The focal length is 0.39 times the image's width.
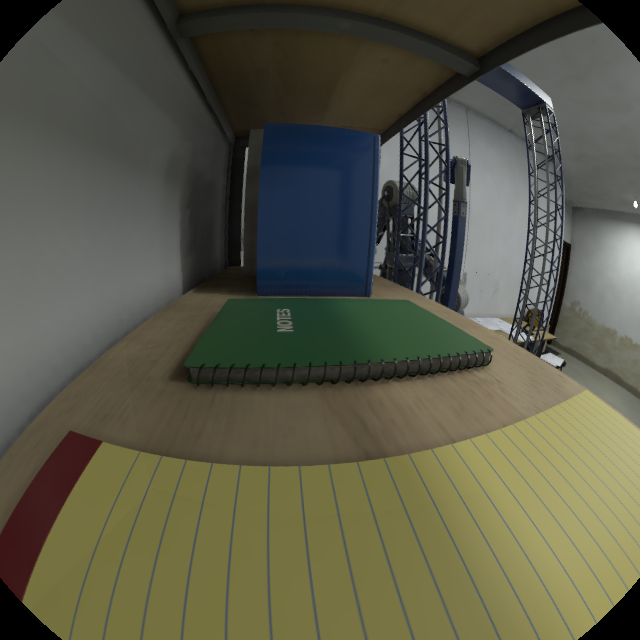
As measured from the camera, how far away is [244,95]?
1.019 ft

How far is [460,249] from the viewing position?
26.75 inches

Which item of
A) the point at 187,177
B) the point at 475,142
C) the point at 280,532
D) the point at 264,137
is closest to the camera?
the point at 280,532

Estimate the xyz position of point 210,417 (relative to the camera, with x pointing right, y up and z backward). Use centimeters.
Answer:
(-5.0, -4.4, -9.9)

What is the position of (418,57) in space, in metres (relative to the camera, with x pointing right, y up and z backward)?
(0.135, 0.359, -0.180)

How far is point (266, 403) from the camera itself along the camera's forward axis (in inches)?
4.49

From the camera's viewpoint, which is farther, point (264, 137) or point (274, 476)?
point (264, 137)

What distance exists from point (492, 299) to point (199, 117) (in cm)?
250.2

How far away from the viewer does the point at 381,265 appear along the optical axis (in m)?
1.054

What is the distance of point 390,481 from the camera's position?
0.065m

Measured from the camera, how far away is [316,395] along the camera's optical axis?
0.404 ft

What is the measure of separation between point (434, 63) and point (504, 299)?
8.115ft

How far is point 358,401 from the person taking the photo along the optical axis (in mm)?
119

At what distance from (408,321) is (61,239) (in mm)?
277

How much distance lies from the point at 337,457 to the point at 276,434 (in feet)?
0.089

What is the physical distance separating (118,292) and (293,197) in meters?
0.226

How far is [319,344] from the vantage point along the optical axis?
0.155m

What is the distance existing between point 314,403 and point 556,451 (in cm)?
12.0

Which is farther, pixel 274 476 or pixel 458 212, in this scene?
pixel 458 212

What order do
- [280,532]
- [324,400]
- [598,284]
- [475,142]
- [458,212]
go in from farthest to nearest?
[598,284]
[475,142]
[458,212]
[324,400]
[280,532]

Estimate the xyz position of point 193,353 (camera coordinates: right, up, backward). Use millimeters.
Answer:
(-74, -20, -132)

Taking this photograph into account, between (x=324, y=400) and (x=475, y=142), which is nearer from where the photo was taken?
(x=324, y=400)

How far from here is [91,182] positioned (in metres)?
0.107
